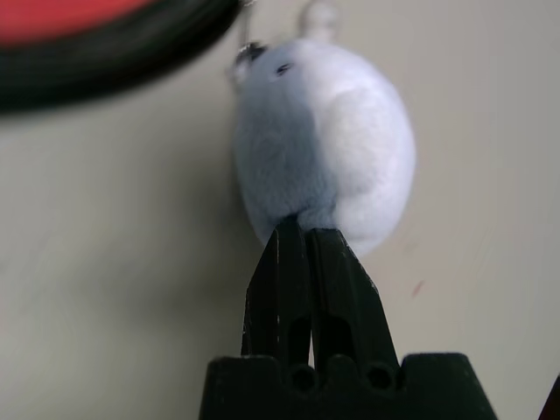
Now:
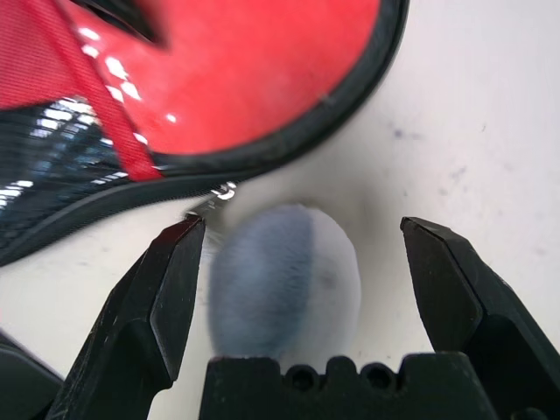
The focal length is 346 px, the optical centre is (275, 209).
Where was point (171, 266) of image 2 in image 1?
on the gripper
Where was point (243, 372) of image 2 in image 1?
on the gripper
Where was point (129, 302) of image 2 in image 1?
on the gripper
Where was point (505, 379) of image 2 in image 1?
on the gripper
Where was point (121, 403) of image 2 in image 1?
on the gripper
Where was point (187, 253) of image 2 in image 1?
on the gripper
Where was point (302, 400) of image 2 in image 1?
on the gripper
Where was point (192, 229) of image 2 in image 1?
on the gripper
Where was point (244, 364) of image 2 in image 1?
on the gripper
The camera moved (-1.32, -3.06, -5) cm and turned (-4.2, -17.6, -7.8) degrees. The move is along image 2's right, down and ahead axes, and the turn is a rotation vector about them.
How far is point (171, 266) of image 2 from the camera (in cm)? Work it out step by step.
In image 1: it moves with the camera, so can't triangulate
Depth by eye ≈ 9.5 cm
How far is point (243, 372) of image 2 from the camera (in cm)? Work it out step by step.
In image 1: it moves with the camera, so can't triangulate
Depth by eye ≈ 6.4 cm
